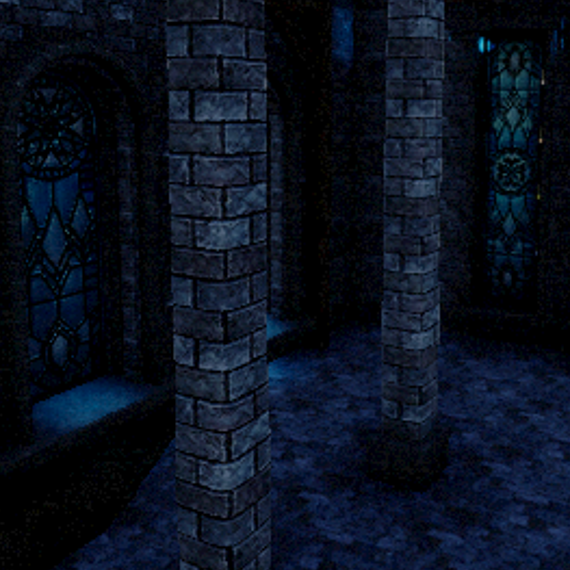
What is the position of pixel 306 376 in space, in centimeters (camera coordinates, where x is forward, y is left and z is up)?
(1104, -43, -133)

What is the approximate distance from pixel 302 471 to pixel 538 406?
3.51 m

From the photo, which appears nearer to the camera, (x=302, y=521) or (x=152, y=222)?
(x=302, y=521)

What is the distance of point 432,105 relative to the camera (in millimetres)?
6821

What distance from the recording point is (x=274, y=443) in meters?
9.00

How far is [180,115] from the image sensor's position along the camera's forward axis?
455 cm

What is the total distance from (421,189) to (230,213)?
300 cm

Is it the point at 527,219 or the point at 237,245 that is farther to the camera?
the point at 527,219

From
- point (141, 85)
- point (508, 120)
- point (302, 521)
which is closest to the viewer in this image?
point (302, 521)

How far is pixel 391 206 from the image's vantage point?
7.18m

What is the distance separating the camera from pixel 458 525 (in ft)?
23.1

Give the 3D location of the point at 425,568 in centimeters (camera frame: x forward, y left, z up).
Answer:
(648, -132, -251)

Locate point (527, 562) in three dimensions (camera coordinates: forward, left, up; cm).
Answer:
(641, -226, -251)

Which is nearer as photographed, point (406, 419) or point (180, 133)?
point (180, 133)

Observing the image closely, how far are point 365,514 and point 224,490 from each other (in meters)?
2.83

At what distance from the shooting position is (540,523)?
6941 mm

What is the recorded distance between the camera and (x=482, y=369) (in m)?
10.9

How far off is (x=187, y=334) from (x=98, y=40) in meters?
4.66

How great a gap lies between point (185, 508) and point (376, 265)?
8402 millimetres

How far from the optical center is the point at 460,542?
6.78 m

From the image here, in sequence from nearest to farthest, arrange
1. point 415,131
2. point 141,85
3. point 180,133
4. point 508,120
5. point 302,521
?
point 180,133
point 415,131
point 302,521
point 141,85
point 508,120

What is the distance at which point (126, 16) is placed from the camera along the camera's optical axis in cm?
832

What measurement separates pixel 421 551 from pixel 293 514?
1.40 metres
